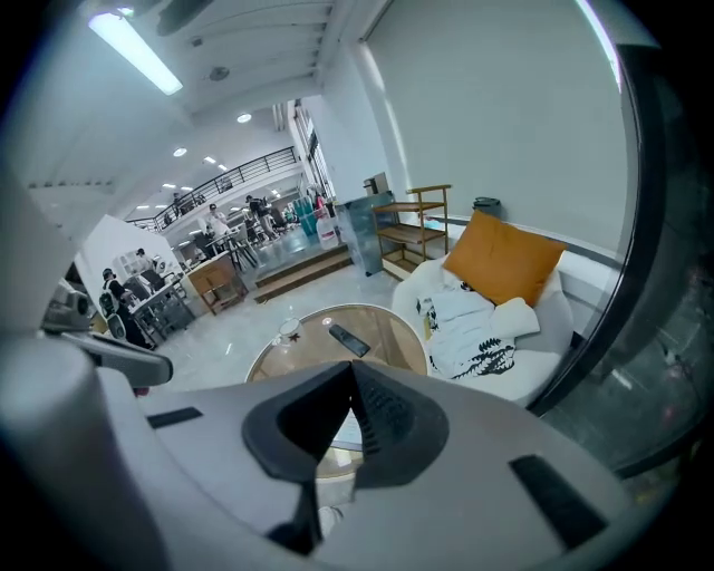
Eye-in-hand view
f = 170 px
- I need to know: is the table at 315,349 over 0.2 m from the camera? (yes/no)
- yes
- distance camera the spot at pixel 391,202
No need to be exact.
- Approximately 159 cm.
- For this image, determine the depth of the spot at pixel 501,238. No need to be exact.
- Looks like 65 cm.
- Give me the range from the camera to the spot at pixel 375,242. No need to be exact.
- Roughly 170 cm.
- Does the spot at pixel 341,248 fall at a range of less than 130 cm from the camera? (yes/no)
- no
